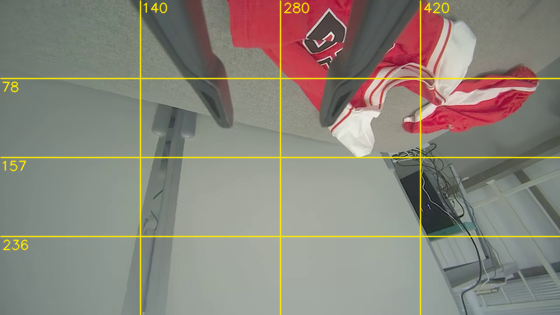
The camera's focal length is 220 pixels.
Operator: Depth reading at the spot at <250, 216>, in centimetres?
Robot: 55.0
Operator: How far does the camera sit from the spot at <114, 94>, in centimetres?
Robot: 55.9
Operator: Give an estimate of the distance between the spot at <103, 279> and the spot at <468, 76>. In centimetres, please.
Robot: 72.4
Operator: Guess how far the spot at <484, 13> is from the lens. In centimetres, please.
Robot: 27.3
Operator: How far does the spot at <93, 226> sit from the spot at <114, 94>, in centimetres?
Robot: 34.9
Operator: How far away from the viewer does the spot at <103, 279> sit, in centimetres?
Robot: 35.6
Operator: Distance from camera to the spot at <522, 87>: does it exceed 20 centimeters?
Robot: yes
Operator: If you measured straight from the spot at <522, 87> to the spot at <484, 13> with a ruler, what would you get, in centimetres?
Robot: 19.4
